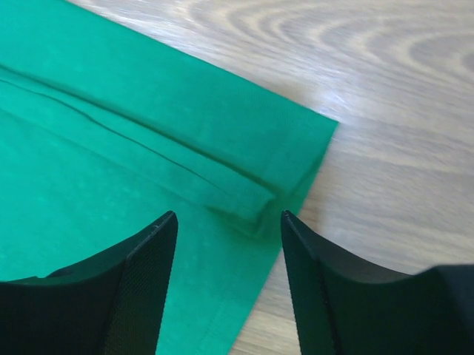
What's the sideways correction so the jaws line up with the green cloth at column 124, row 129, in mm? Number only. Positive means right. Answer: -62
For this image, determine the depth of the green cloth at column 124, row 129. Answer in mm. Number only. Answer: 172
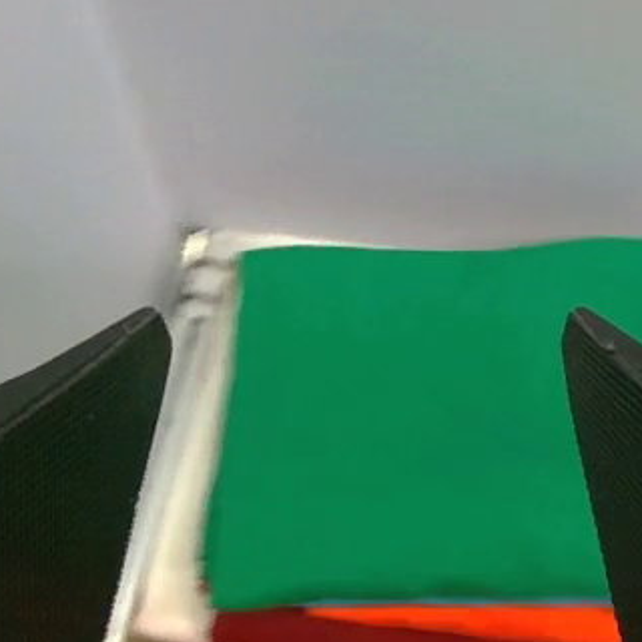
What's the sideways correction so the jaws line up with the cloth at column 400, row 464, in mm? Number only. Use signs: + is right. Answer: 9
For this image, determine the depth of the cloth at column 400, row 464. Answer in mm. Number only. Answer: 419
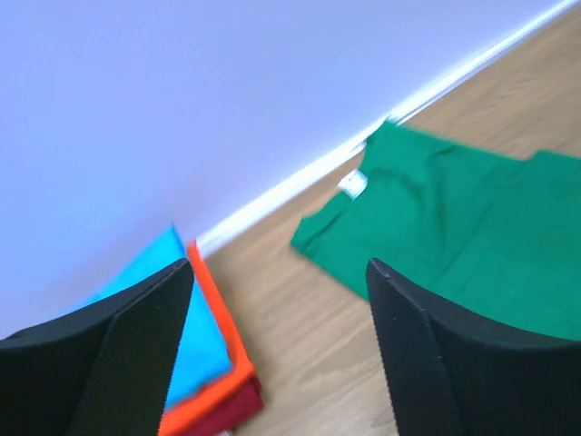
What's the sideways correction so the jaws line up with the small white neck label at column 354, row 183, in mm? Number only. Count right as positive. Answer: 91
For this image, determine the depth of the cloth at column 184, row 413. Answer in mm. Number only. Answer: 356
